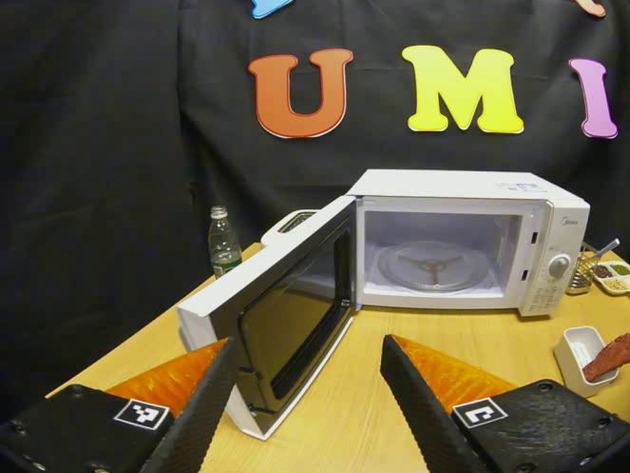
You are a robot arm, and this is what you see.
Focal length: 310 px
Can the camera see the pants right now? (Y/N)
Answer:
N
